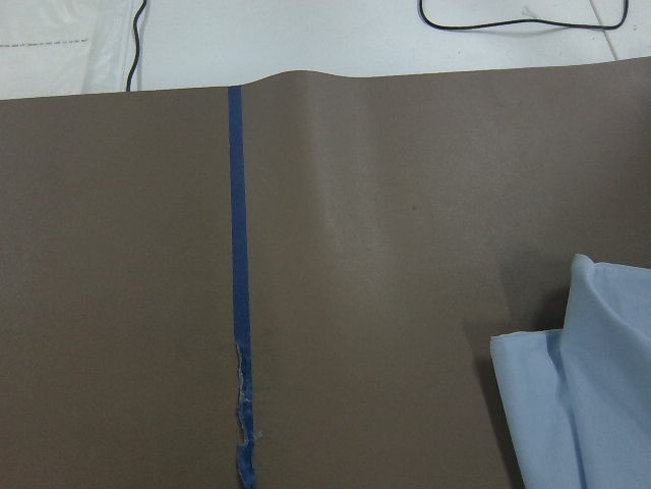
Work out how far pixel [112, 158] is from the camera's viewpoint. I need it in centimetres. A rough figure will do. Around 34 cm.
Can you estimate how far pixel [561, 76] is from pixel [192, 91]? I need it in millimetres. Approximately 293 mm.
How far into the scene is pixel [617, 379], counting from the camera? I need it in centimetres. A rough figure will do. 27 cm.
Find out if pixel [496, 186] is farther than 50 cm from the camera no
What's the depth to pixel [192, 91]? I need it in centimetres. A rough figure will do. Close to 37 cm.
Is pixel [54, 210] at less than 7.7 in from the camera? no
